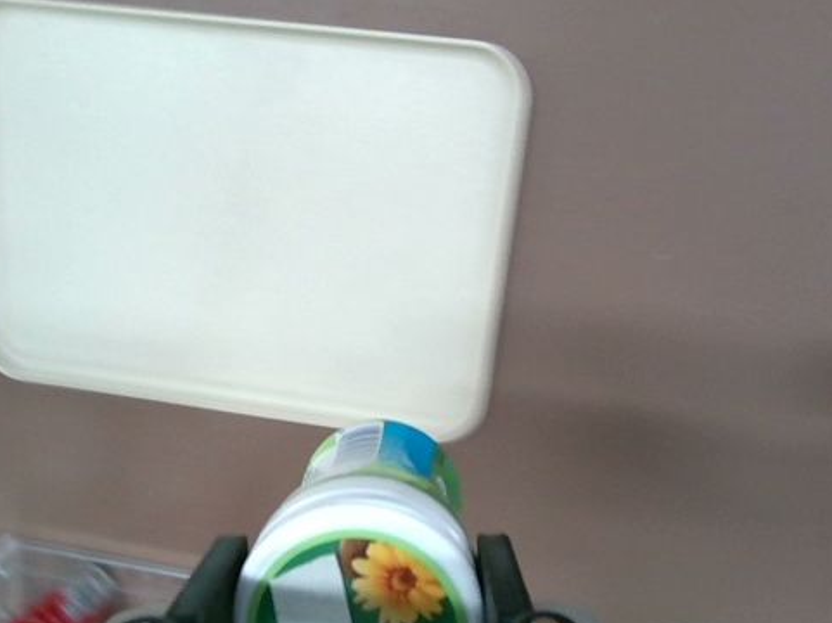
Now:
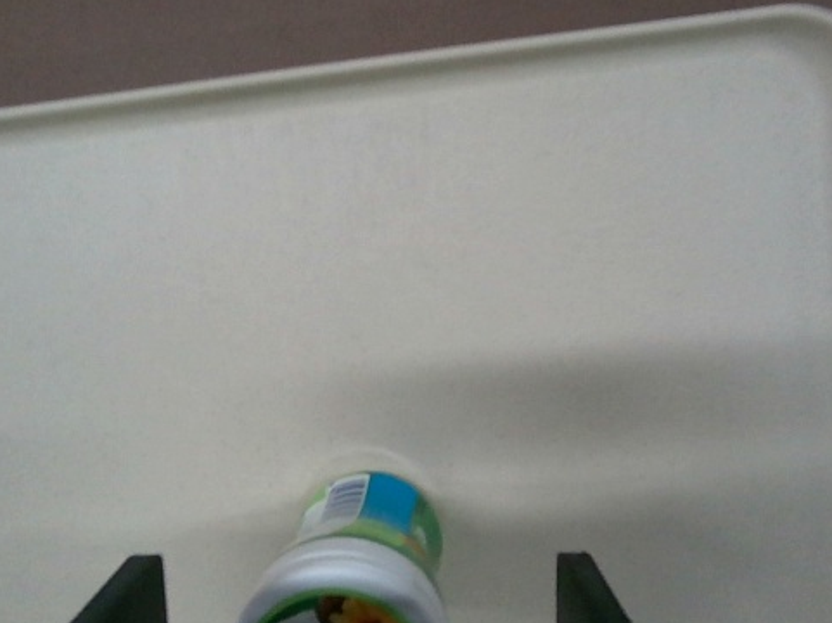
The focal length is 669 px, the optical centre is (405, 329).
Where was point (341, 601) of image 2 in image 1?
moved
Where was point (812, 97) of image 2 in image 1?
[505, 93]
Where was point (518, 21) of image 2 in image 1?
[363, 16]
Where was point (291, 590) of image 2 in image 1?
moved
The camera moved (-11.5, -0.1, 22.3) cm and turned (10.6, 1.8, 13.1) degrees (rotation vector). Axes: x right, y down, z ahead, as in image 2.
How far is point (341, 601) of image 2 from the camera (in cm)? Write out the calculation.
Same point in image 1: it moved, so can't triangulate
Estimated depth ≈ 15.7 cm
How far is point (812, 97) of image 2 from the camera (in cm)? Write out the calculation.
Same point in image 1: (505, 93)
Lens distortion: small
Corrected for the turn = (505, 93) rotated by (-10.6, -1.8, -13.1) degrees = (440, 212)
Disparity in x = 440 - 812 = -372 px
Pixels from centre = 440 - 405 = 35 px
Depth = (focal length × move right - pixels from centre × move ahead) / disparity = (669 × (-11.5) - 35 × 22.3) / (-372) = (-7693.5 - 780.5) / (-372) = -8474 / (-372) = 22.8 cm
